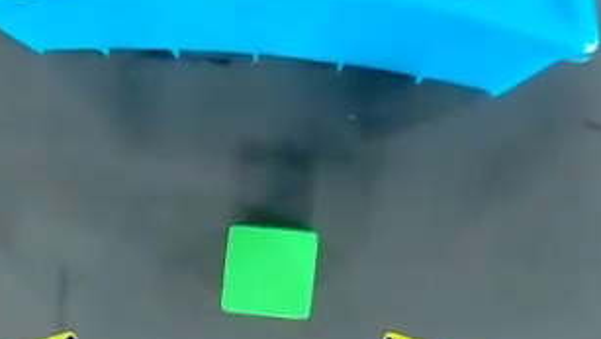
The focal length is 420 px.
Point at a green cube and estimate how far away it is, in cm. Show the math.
Pixel: (269, 269)
Edges: (226, 267), (314, 275)
Size in the image = sqrt((314 - 226)^2 + (275 - 267)^2) = 88 px
Physical size: about 2.9 cm
Distance = focal length * physical size / size in the image = 420 * 2.9 / 88 = 13.8 cm
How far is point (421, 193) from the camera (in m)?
0.158
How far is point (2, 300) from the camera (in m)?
0.175
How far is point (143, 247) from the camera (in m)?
0.169
